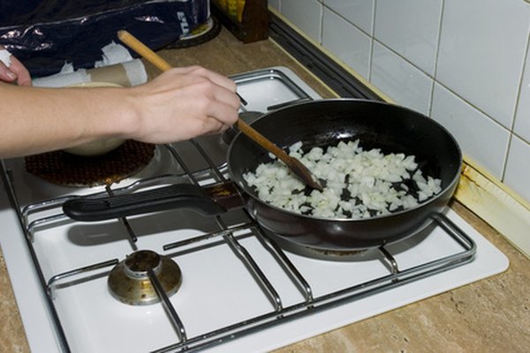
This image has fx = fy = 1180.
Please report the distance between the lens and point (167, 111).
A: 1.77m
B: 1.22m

B: 1.22m

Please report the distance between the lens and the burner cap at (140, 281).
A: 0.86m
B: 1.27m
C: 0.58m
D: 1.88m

B: 1.27m

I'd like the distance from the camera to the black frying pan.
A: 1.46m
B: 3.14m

A: 1.46m

